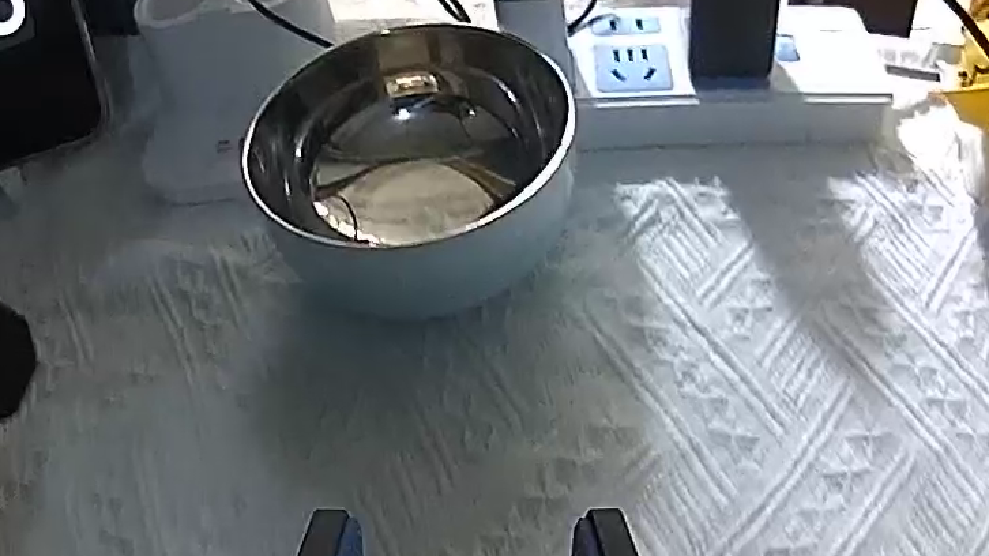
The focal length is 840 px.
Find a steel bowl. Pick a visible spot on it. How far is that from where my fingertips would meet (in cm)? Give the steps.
Where the fingertips would meet: pixel (473, 541), depth: about 12.9 cm
Steel bowl: pixel (412, 168), depth: about 32.1 cm
Ahead = object depth - fingertip depth = 32.1 - 12.9 = 19.2 cm
Right of the fingertips: about -2.2 cm
Down from the fingertips: about -9.1 cm
Total distance = sqrt(ahead^2 + right^2 + down^2) = sqrt(19.2^2 + (-2.2)^2 + (-9.1)^2) = 21.4 cm
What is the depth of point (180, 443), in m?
0.30
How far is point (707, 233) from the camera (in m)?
0.33
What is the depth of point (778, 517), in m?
0.26
